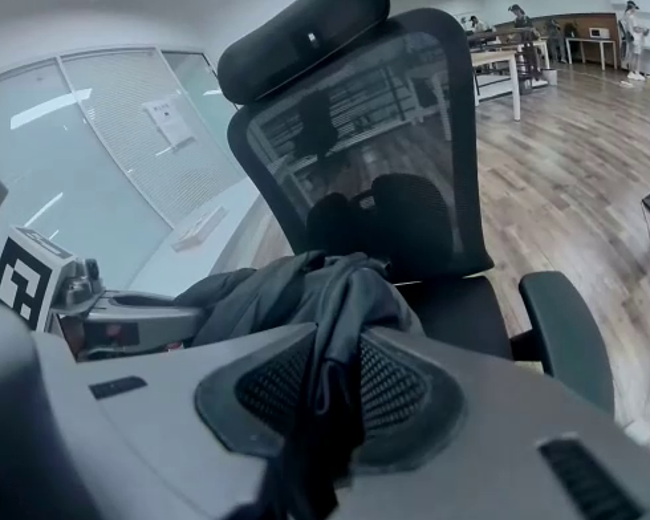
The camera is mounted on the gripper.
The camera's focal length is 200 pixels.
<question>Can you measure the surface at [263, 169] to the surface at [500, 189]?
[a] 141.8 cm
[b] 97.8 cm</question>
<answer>a</answer>
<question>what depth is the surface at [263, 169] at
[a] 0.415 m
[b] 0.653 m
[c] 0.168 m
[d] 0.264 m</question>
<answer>a</answer>
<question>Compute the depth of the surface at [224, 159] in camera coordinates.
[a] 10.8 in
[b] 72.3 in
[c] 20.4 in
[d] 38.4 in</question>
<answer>b</answer>
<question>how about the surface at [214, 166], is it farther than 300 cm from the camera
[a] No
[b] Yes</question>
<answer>a</answer>
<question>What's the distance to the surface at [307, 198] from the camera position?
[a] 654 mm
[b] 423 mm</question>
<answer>b</answer>
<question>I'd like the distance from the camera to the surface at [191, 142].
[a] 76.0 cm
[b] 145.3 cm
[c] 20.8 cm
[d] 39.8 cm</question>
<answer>b</answer>
